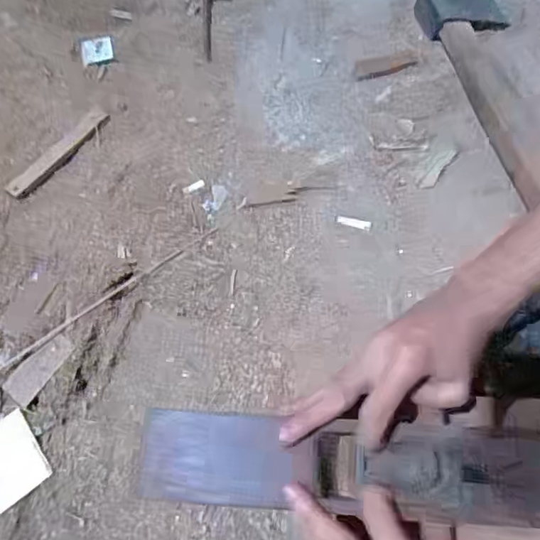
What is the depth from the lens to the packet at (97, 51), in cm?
66.5
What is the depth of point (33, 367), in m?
0.512
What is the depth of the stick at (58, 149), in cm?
61.0
